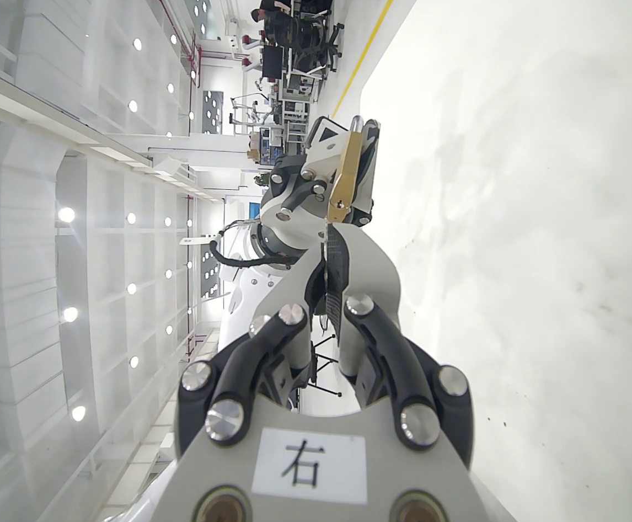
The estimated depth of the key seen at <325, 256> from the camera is 0.118 metres.
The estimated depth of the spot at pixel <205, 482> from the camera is 0.052 metres.
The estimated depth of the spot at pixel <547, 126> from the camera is 0.182 metres.
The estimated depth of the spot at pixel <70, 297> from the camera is 3.373 metres.
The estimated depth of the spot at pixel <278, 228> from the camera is 0.237 metres.
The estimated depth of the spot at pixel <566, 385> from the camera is 0.186 metres.
